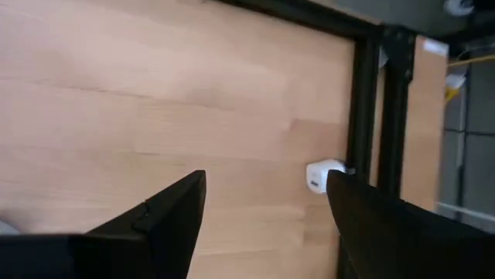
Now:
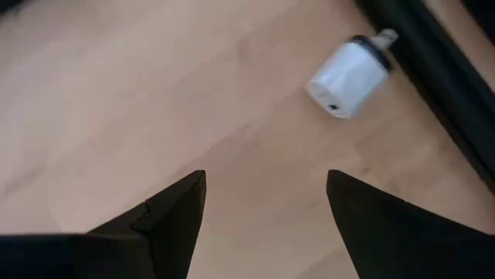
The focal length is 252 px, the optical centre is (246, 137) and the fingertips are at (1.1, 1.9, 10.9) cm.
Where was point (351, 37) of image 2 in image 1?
[337, 158]
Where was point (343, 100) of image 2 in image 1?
[323, 184]
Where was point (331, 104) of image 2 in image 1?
[315, 181]
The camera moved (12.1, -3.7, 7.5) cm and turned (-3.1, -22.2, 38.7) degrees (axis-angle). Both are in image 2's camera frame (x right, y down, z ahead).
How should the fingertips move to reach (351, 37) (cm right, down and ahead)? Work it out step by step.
In image 1: (337, 158)
Lens distortion: small
Corrected for the turn = (337, 158) rotated by (3.1, 22.2, -38.7) degrees = (451, 33)
Parallax in x = 451 - 351 = 100 px
Pixels from centre = 451 - 246 = 205 px
Depth = (focal length * move right - pixels from centre * move ahead) / parallax = (252 * 12.1 - 205 * 7.5) / 100 = (3049.2 - 1537.5) / 100 = 1511.7 / 100 = 15.1 cm
Right of the camera = (x - centre x) * depth / focal length = (351 - 246) * 15.1 / 252 = 6.3 cm
Down from the camera = (y - centre y) * depth / focal length = (37 - 137) * 15.1 / 252 = -6.0 cm
From the fingertips = (right, down, depth) - fingertips = (6.3, -6.0, 15.1) - (1.1, 1.9, 10.9) = (5.2, -7.9, 4.2) cm
Between the fingers? no
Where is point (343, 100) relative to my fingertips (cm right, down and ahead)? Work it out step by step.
In image 1: (323, 184)
Lens distortion: small
Corrected for the turn = (323, 184) rotated by (3.1, 22.2, -38.7) degrees = (455, 71)
Parallax in x = 455 - 343 = 112 px
Pixels from centre = 455 - 246 = 209 px
Depth = (focal length * move right - pixels from centre * move ahead) / parallax = (252 * 12.1 - 209 * 7.5) / 112 = (3049.2 - 1567.5) / 112 = 1481.7 / 112 = 13.2 cm
Right of the camera = (x - centre x) * depth / focal length = (343 - 246) * 13.2 / 252 = 5.1 cm
Down from the camera = (y - centre y) * depth / focal length = (100 - 137) * 13.2 / 252 = -1.9 cm
From the fingertips = (right, down, depth) - fingertips = (5.1, -1.9, 13.2) - (1.1, 1.9, 10.9) = (4.0, -3.8, 2.3) cm
Between the fingers? no
